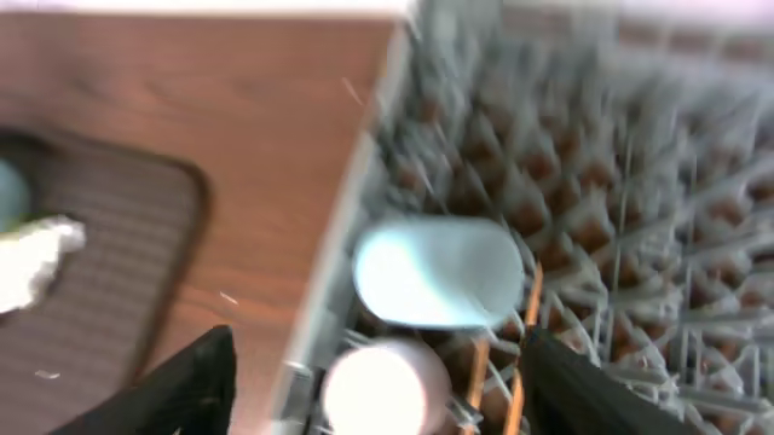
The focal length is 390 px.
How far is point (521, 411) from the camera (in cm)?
29.5
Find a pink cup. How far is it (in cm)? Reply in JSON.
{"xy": [377, 387], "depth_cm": 22.4}
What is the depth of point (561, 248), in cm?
33.6
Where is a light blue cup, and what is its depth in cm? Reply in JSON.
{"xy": [438, 272], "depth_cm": 21.6}
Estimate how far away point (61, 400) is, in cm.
32.9
